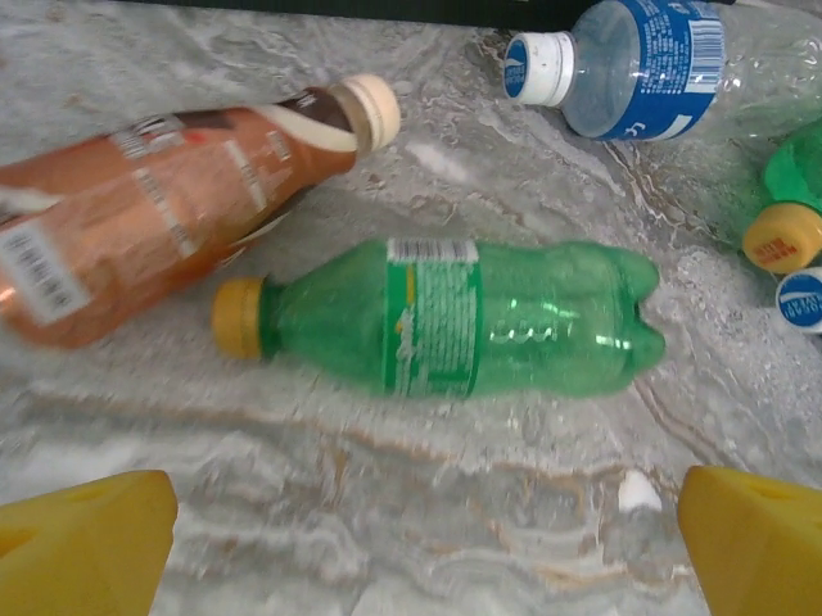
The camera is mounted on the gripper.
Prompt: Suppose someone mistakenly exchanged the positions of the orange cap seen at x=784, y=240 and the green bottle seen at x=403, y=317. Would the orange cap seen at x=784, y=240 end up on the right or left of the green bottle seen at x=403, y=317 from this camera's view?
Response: Left

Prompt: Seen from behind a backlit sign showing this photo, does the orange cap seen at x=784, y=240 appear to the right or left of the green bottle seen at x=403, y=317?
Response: Left

